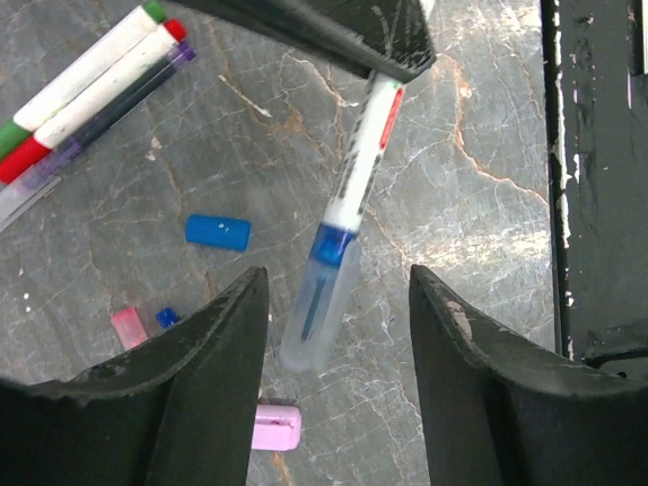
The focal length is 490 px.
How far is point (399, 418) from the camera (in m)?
0.278
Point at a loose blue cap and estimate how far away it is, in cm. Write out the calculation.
Position in the image: (218, 232)
Endpoints: (185, 227), (248, 236)
Size in pixels = sqrt((248 - 185)^2 + (236 - 227)^2) = 64 px
Actual size ≈ 3.3 cm
Distance from the camera = focal length * actual size / size in pixels = 490 * 3.3 / 64 = 25.3 cm
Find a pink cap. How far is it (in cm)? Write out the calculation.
Position in the image: (277, 426)
Endpoints: (275, 450), (278, 405)
Size in pixels = sqrt((278 - 275)^2 + (450 - 405)^2) = 45 px
Actual size ≈ 2.3 cm
Distance from the camera = focal length * actual size / size in pixels = 490 * 2.3 / 45 = 25.0 cm
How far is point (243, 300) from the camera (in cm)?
11.2
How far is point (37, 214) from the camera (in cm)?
25.9
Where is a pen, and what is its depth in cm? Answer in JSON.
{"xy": [361, 152], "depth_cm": 14.0}
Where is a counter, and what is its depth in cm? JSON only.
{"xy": [490, 80], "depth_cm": 25.8}
